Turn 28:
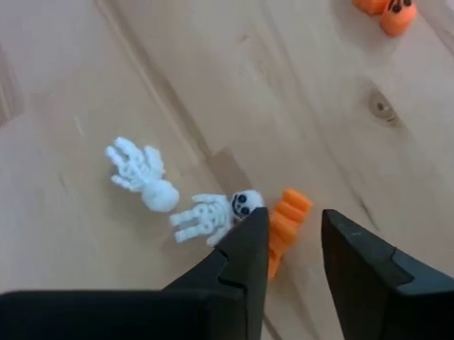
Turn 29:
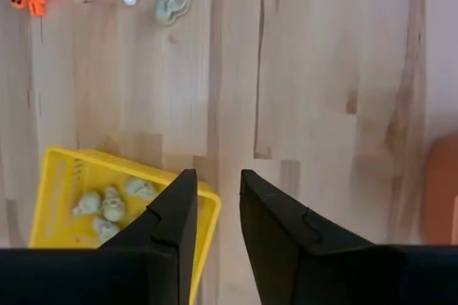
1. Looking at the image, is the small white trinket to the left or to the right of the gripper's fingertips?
left
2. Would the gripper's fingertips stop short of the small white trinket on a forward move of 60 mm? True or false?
true
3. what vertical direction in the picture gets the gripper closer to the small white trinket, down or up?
down
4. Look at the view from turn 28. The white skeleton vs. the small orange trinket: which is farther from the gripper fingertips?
white skeleton
